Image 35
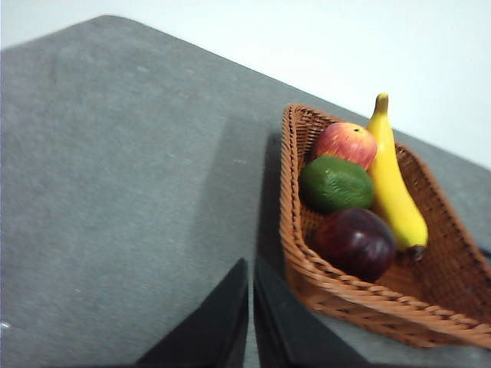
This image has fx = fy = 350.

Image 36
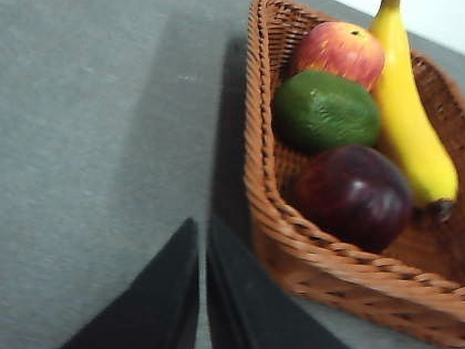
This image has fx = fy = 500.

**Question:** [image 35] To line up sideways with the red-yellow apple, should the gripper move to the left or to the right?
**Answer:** Right

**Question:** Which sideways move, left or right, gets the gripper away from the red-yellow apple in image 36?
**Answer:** Left

